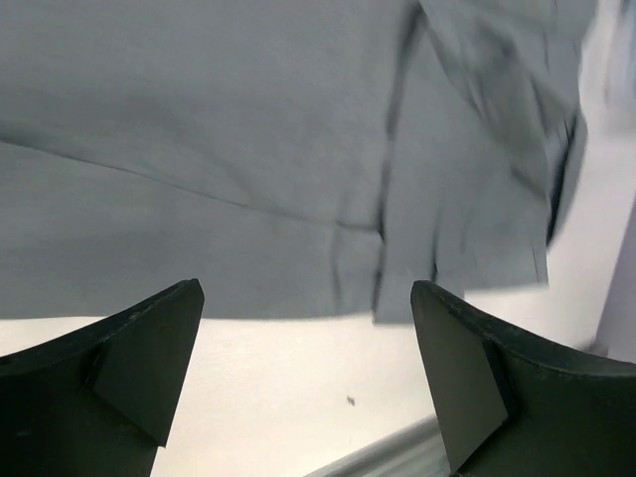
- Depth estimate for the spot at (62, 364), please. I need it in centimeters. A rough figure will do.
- 7 centimeters
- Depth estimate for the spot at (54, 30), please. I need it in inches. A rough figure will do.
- 7 inches
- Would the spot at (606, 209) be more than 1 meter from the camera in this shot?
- no
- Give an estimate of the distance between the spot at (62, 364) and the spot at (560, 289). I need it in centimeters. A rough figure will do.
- 62 centimeters
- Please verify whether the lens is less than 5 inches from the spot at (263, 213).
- no
